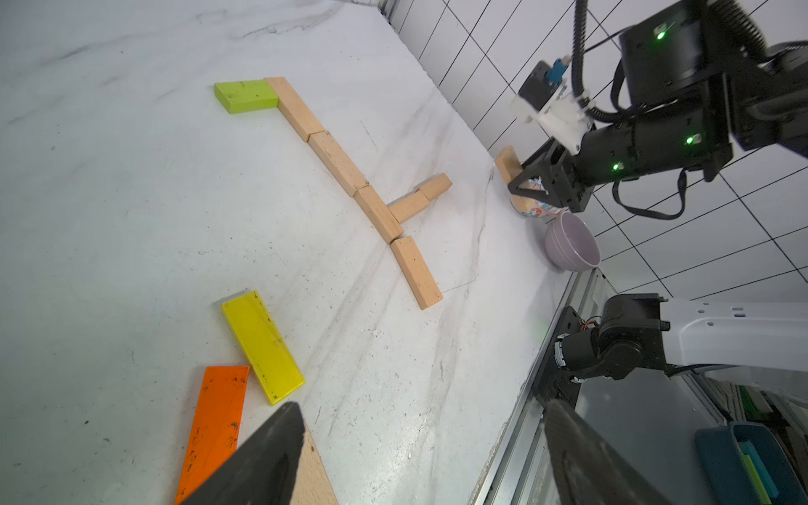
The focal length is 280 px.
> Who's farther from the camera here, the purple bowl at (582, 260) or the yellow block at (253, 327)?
the purple bowl
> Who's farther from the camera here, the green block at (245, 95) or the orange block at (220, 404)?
the green block
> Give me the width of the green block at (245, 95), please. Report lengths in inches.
1.4 in
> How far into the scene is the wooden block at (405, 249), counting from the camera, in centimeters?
36.2 cm
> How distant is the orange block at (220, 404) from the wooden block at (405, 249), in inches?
9.0 in
